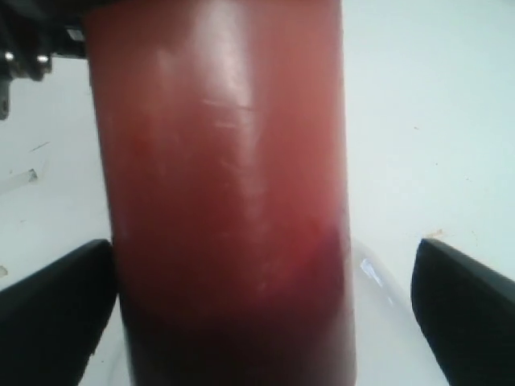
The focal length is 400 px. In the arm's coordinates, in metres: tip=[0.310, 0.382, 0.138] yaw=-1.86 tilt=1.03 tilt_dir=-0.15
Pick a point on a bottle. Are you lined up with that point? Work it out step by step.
Bottle: pixel (226, 200)
Where the gripper would land if it went straight down: (262, 288)
Offset right in the picture ≈ 0.000 m
Offset up in the picture ≈ 0.002 m
Picture right, in the arm's axes = (cos(yaw), sin(yaw)) = (cos(-1.86), sin(-1.86)) = (-0.285, -0.958)
Picture up, in the arm's axes = (-sin(yaw), cos(yaw)) = (0.958, -0.285)
Move = offset right · picture right + offset up · picture up = 0.000 · (-0.285, -0.958) + 0.002 · (0.958, -0.285) = (0.002, -0.001) m
Target = tip + move = (0.310, 0.382) + (0.002, -0.001) = (0.312, 0.381) m
Length of the move = √(0.002² + (-0.001)²) = 0.002 m
Lined up (within 0.02 m)? 0.002 < 0.02, so yes
